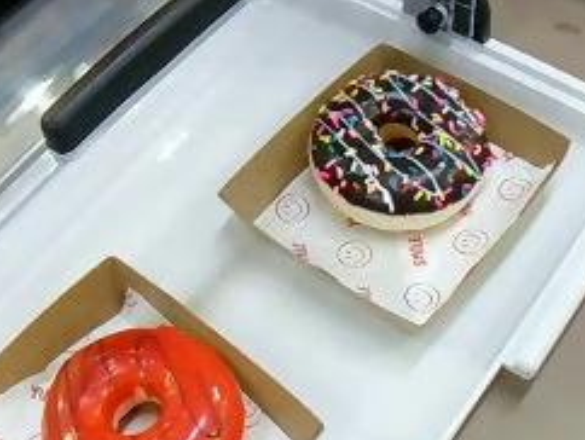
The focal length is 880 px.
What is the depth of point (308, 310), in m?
0.439
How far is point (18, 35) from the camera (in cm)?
29.2
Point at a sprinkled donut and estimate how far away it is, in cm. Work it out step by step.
Position in the image: (400, 146)
Endpoints: (337, 95), (460, 207)
Span in the image = √((460 - 337)² + (207 - 95)²) = 166 px
Physical span ≈ 9.0 cm
Depth = focal length × physical span / span in the image = 880 × 9.0 / 166 = 47.7 cm
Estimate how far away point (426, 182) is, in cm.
43.8
